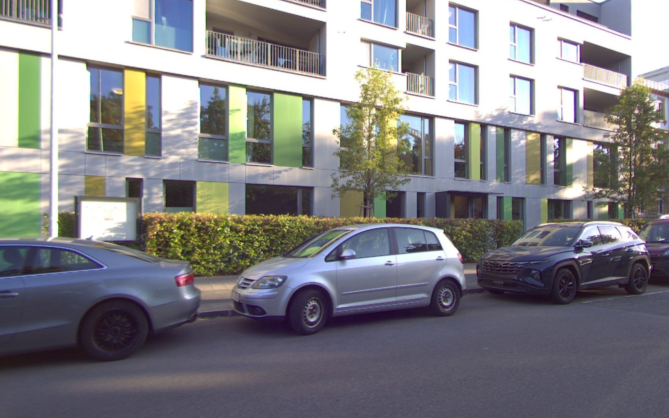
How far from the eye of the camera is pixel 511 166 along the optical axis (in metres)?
22.0

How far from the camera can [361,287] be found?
587cm

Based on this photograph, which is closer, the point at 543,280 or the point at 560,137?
the point at 543,280

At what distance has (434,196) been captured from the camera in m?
19.4

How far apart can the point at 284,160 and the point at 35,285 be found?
1248 centimetres

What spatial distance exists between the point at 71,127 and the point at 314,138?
8754mm

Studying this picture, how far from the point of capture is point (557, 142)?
24.3m

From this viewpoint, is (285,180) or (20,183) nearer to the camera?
(20,183)

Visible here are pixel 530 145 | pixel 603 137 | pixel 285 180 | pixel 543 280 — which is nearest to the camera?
pixel 543 280

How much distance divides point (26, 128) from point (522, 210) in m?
23.1

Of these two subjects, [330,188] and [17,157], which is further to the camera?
[330,188]

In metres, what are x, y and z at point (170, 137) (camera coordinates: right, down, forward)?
(-6.00, -2.50, 14.32)

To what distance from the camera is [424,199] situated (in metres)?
19.3

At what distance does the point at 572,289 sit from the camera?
9.12 meters

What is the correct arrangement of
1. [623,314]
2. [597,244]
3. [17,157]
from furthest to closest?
[17,157] → [597,244] → [623,314]

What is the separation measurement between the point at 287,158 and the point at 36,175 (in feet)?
27.9

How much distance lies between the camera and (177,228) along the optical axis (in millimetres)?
11120

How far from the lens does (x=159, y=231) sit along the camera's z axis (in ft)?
35.3

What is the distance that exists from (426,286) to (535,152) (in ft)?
65.5

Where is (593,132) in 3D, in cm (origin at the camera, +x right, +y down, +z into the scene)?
(1686, -477, 2533)

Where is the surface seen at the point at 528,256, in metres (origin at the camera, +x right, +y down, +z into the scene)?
(3.90, 0.92, 7.76)

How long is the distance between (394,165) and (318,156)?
3669 millimetres

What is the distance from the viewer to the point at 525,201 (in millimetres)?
22456
